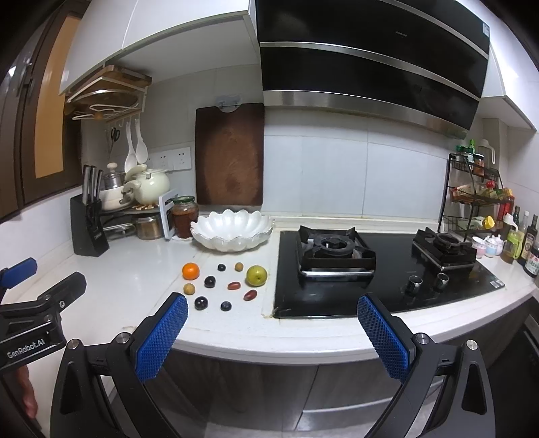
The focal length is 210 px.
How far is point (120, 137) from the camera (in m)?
0.643
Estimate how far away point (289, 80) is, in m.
0.520
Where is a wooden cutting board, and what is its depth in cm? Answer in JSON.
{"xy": [229, 140], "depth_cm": 70.6}
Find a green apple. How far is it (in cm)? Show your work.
Location: (257, 276)
Edges: (246, 275), (267, 275)
Apparent size = 267 − 246 = 21 px
Actual size ≈ 4.7 cm
Depth = focal length × actual size / apparent size = 210 × 4.7 / 21 = 47.0 cm
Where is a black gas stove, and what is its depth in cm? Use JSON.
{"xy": [324, 273], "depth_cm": 50.2}
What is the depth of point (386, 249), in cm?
63.1
